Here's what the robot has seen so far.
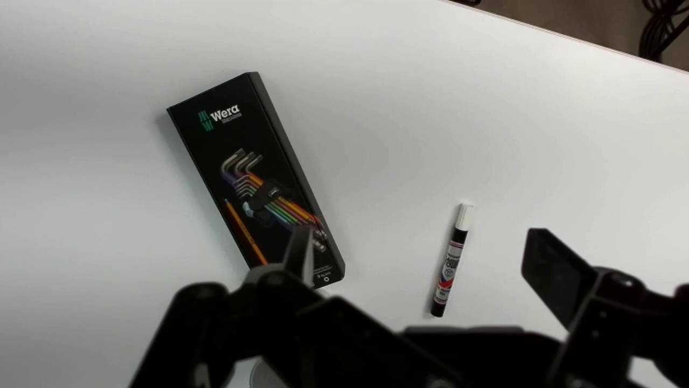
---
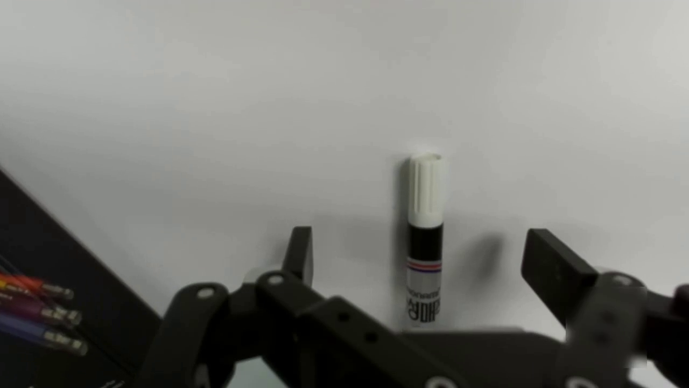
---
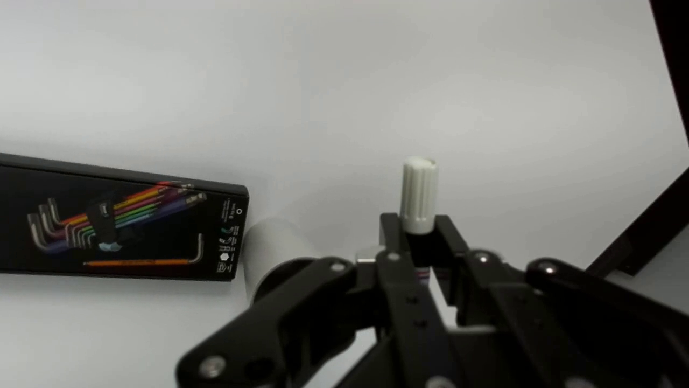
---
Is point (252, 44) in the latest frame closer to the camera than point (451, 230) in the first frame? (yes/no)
yes
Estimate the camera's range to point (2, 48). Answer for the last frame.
323 mm
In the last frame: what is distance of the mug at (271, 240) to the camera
390 mm
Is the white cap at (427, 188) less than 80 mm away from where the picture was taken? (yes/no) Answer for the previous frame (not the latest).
no
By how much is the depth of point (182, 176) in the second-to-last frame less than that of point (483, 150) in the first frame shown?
257 mm
